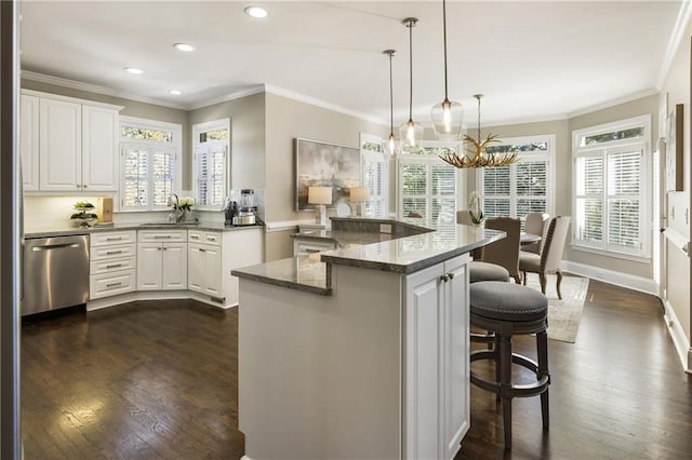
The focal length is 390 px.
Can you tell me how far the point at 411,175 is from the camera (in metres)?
7.80

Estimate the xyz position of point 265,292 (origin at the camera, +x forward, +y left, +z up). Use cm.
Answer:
(175, 36, -28)

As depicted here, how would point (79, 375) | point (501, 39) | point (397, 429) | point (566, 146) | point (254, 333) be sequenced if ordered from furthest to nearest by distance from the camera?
point (566, 146) → point (501, 39) → point (79, 375) → point (254, 333) → point (397, 429)

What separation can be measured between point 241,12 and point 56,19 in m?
1.56

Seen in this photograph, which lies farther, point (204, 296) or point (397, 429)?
point (204, 296)

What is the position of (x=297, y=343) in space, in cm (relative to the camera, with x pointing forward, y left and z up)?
(163, 20, -48)

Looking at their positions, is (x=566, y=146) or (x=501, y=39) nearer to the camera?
(x=501, y=39)

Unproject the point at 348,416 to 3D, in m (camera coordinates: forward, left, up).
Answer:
(1.49, -0.01, -0.71)

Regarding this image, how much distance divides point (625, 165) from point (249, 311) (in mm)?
6142

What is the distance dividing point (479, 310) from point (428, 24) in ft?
8.06

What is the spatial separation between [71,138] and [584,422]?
18.2ft

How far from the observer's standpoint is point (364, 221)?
3885 mm

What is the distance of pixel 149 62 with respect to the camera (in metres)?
4.12

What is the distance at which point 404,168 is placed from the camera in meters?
7.81

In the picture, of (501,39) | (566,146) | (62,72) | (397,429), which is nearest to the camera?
(397,429)

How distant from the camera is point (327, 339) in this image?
5.05 feet

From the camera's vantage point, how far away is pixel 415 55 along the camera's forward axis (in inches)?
157

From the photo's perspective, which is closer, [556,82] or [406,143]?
[406,143]

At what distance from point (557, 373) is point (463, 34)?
9.50ft

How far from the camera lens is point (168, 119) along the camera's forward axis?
227 inches

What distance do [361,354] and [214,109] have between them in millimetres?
5098

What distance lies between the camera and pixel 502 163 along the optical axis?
17.4ft

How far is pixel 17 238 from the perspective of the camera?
0.71 metres
